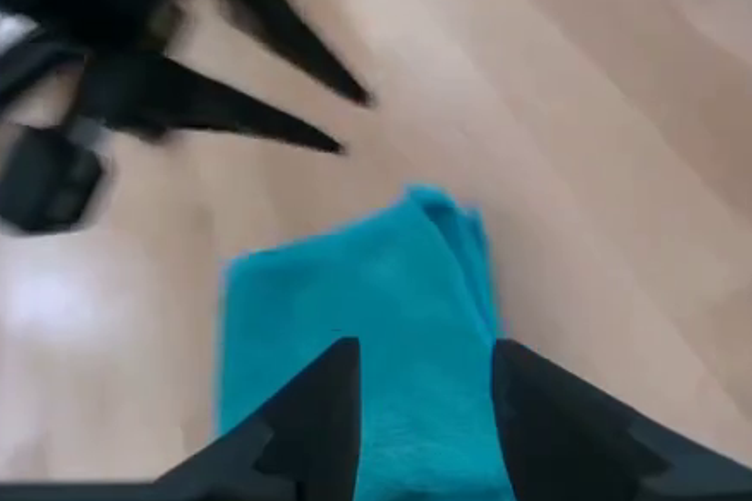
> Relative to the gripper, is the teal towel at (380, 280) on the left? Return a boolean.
True
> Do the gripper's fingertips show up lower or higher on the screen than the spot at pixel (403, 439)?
The gripper's fingertips are higher in the picture.
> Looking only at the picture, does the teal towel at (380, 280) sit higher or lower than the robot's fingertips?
The teal towel at (380, 280) is higher in the picture.
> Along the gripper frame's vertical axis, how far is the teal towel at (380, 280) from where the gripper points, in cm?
It's 4.7 cm down in the gripper's frame.
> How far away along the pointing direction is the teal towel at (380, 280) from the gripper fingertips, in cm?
About 16.3 cm along the axis.
